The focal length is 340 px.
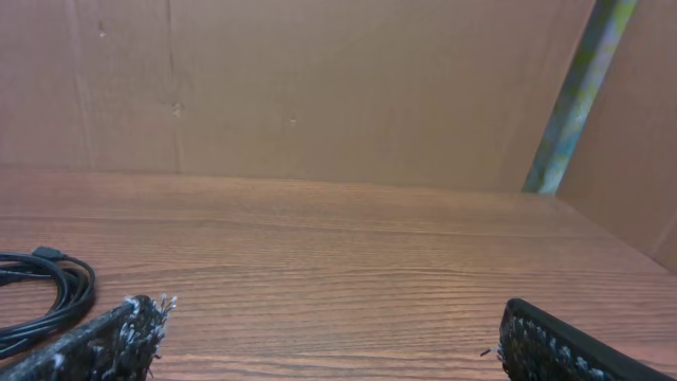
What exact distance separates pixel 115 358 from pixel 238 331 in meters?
0.262

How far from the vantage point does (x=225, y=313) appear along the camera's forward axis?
0.331 meters

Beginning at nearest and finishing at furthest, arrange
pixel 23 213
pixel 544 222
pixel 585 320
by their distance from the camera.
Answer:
pixel 585 320
pixel 23 213
pixel 544 222

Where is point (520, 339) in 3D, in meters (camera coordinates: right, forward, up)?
(0.047, 0.085, -0.038)

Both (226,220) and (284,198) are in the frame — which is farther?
(284,198)

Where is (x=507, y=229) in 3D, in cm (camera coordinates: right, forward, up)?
(27.6, 54.7, -6.5)

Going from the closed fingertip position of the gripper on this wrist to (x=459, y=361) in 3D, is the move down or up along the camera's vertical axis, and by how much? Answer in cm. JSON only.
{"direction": "down", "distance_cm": 12.2}

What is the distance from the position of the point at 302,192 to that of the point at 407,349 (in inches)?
13.29

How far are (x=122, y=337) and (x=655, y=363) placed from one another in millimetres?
459

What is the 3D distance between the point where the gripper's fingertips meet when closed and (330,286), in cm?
29.8

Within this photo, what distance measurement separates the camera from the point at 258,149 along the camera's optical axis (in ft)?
1.994

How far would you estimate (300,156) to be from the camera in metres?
0.621

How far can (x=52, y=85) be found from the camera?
0.531m

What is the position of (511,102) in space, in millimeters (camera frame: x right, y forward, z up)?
(322, 623, 158)

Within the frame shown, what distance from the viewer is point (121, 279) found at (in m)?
0.357

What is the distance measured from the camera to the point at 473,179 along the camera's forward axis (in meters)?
0.678

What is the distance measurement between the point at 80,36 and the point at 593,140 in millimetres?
874

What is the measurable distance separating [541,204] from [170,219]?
646 millimetres

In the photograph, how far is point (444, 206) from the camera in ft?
1.974

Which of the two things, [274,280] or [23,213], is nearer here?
[274,280]

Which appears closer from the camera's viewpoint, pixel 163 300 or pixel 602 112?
pixel 163 300

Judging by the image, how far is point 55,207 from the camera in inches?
18.41

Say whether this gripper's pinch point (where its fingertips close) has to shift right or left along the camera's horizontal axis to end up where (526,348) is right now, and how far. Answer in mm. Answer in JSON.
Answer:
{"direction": "right", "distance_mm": 47}

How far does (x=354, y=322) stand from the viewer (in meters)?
0.338

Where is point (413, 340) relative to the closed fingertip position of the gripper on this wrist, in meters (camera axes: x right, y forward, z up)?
(0.074, 0.230, -0.109)

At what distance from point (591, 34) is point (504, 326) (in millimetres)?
707

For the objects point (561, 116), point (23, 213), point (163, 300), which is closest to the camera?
point (163, 300)
